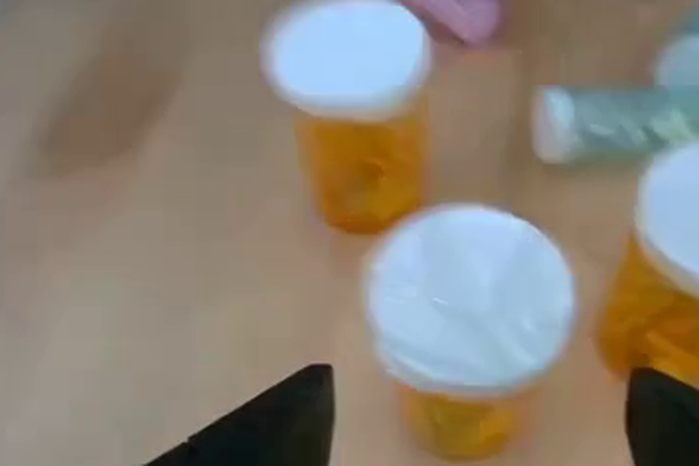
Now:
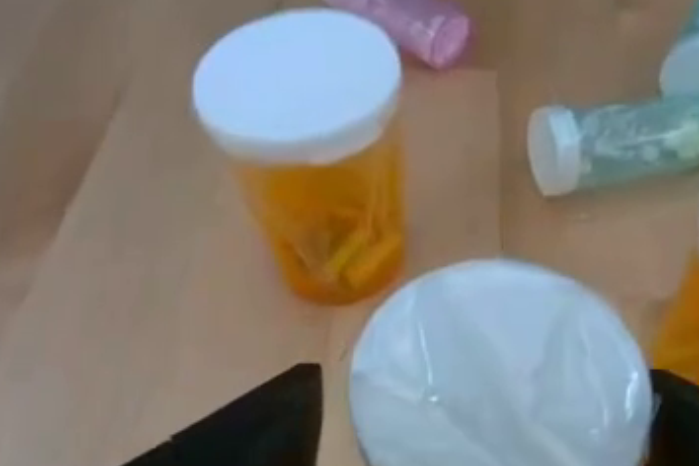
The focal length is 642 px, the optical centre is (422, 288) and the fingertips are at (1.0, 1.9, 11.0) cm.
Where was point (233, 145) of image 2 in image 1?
[295, 98]
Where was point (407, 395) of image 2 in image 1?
[408, 292]
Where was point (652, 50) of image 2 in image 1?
[658, 43]
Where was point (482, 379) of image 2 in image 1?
[460, 287]
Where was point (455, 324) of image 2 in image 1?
[447, 251]
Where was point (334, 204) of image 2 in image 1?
[369, 155]
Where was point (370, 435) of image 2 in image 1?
[380, 314]
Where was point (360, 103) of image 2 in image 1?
[395, 77]
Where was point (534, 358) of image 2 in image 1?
[497, 278]
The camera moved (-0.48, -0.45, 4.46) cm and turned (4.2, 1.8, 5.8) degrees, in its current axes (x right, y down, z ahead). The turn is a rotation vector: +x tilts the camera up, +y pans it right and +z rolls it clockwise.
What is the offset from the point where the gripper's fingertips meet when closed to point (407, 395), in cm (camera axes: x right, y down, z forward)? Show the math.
In image 1: (408, 292)
Lens distortion: small
Corrected for the turn = (408, 292) rotated by (-4.2, -1.8, -5.8) degrees = (391, 342)
Parallax in y = 342 - 395 = -53 px
Pixels from centre = 342 - 288 = 54 px
Depth = (focal length · move down - pixels from centre · move ahead) / parallax = (642 · (-0.45) - 54 · 4.46) / (-53) = (-288.9 - 240.84) / (-53) = -529.74 / (-53) = 10.0 cm
Right of the camera = (x - centre x) · depth / focal length = (407 - 422) · 10.0 / 642 = -0.2 cm
Down from the camera = (y - centre y) · depth / focal length = (395 - 288) · 10.0 / 642 = 1.7 cm
From the fingertips = (right, down, depth) - fingertips = (-0.2, 1.7, 10.0) - (1.0, 1.9, 11.0) = (-1.2, -0.2, -1.0) cm
If I closed now, would that point be between the fingertips? yes
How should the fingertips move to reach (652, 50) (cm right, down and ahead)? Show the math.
In image 1: (658, 43)
Lens distortion: small
Corrected for the turn = (658, 43) rotated by (-4.2, -1.8, -5.8) degrees = (607, 77)
Parallax in x = 607 - 652 = -45 px
Pixels from centre = 607 - 422 = 185 px
Depth = (focal length · move right - pixels from centre · move ahead) / parallax = (642 · (-0.48) - 185 · 4.46) / (-45) = (-308.16 - 825.1) / (-45) = -1133.26 / (-45) = 25.2 cm
Right of the camera = (x - centre x) · depth / focal length = (652 - 422) · 25.2 / 642 = 9.0 cm
Down from the camera = (y - centre y) · depth / focal length = (50 - 288) · 25.2 / 642 = -9.3 cm
From the fingertips = (right, down, depth) - fingertips = (9.0, -9.3, 25.2) - (1.0, 1.9, 11.0) = (8.0, -11.2, 14.2) cm
If I closed now, would that point be between the fingertips? no
